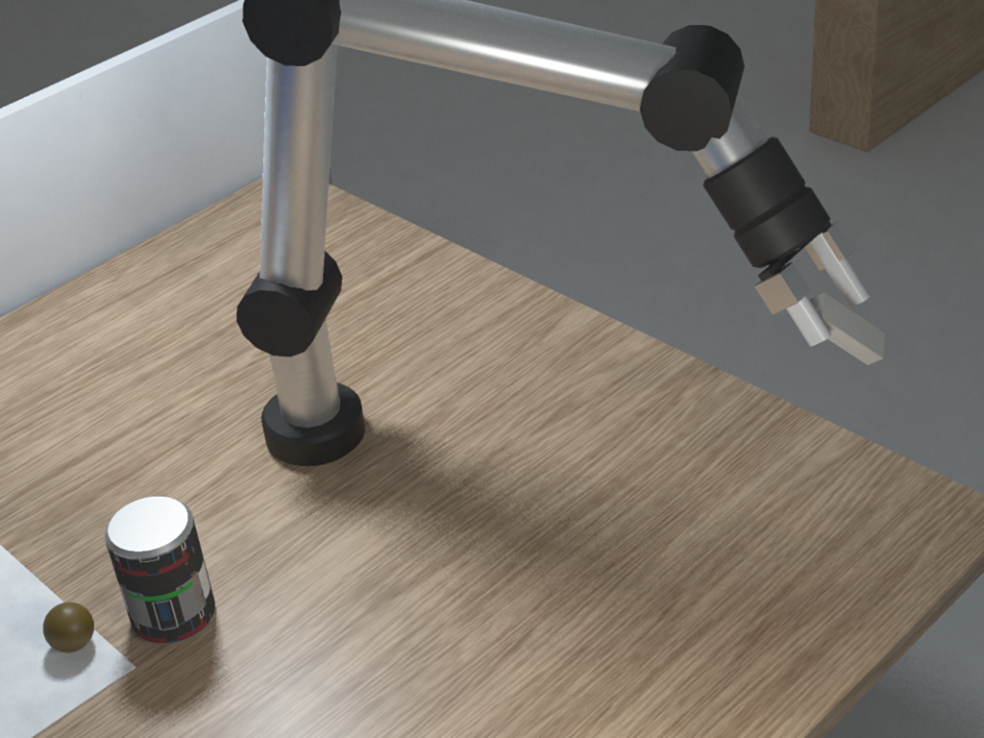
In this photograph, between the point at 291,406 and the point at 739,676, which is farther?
the point at 291,406

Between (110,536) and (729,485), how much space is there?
557mm

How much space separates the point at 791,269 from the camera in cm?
130.2

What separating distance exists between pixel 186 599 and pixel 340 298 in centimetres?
51.0

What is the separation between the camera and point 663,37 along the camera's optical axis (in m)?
3.76

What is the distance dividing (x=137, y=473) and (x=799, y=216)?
0.68m

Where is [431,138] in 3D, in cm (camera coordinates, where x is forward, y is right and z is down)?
(346.5, -13.0, -49.8)

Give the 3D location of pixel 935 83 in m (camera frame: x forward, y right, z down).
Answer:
(3.372, 0.934, -0.602)

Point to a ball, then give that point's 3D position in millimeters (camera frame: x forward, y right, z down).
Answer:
(68, 627), at (1344, -355, 217)

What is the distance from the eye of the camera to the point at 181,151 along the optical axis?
6.227 ft

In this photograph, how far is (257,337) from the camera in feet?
4.80

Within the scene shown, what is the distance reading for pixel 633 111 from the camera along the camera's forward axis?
349.0cm

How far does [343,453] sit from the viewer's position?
1543 mm

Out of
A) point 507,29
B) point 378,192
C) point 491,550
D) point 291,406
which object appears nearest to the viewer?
point 507,29

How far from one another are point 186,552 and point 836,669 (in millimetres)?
539

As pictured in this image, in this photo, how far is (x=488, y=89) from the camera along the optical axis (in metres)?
3.62

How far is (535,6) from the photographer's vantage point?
3.96m

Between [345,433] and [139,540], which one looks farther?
[345,433]
